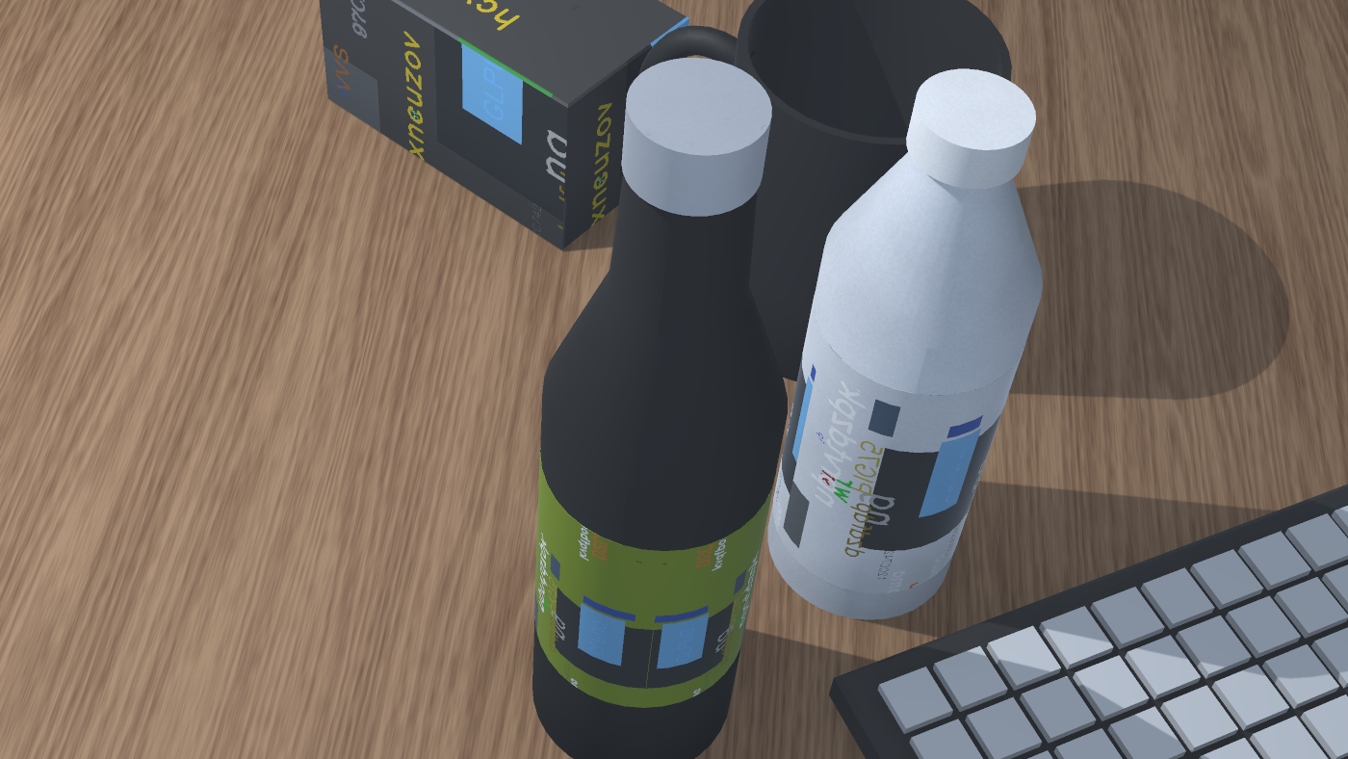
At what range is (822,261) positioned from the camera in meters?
0.489

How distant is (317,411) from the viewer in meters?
0.604

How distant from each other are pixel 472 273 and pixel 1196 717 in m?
0.290

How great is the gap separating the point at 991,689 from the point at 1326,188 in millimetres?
296

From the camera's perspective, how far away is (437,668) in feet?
1.784

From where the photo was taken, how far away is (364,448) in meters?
0.595

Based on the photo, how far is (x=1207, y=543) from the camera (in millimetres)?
579

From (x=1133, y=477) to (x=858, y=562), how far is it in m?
0.124

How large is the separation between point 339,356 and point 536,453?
0.259 feet

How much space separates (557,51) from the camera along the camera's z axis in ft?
2.050

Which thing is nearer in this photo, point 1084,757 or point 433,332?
point 1084,757

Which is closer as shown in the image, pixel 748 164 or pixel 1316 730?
pixel 748 164

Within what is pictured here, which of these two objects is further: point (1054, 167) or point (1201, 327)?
point (1054, 167)

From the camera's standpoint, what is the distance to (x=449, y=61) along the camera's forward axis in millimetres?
636

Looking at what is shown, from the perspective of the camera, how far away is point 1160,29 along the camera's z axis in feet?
2.536

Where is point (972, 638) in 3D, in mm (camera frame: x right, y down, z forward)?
(91, 79, 549)

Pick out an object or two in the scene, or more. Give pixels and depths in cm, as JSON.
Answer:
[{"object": "box", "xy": [501, 93], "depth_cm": 62.7}]

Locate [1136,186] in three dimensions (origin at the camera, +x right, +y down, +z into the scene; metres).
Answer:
(0.181, -0.076, 0.707)
